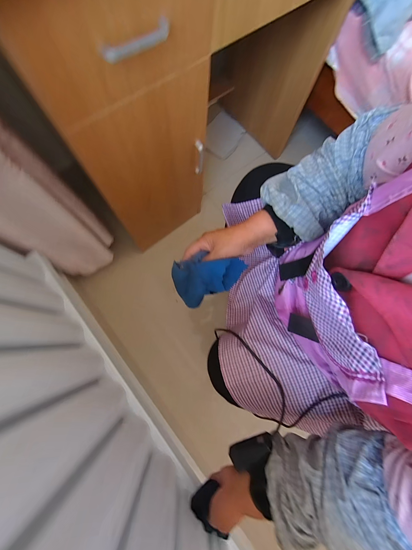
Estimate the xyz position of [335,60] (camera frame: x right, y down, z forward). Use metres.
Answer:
(0.364, -0.599, 0.626)

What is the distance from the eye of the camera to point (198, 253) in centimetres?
40.6

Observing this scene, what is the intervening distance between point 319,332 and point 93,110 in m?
0.455

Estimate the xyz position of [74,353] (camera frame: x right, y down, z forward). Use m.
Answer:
(-0.247, 0.147, 0.420)

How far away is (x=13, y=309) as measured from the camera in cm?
34.7

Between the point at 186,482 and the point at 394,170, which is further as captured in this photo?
the point at 186,482

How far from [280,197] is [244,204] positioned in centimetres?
12.2

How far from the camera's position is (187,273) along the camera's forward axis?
15.72 inches

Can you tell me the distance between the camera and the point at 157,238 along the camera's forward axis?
0.923 metres

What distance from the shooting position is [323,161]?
13.04 inches

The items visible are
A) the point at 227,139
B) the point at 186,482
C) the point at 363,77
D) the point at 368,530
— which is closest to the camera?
the point at 368,530

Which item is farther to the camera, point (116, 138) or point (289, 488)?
point (116, 138)

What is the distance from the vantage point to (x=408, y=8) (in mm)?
510

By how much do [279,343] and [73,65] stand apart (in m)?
0.509

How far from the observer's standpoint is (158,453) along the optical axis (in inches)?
17.76

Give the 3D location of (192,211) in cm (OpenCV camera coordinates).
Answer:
(-5.4, -25.4, 89.6)

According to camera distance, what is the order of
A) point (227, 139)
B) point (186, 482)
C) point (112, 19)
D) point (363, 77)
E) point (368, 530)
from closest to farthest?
point (368, 530)
point (112, 19)
point (186, 482)
point (363, 77)
point (227, 139)

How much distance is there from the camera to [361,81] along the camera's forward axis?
634mm

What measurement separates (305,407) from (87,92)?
595 mm

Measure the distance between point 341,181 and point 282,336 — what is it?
27.4cm

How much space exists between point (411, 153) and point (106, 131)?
1.410 feet

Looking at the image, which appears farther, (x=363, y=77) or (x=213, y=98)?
(x=213, y=98)

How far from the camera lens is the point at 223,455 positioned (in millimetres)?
739
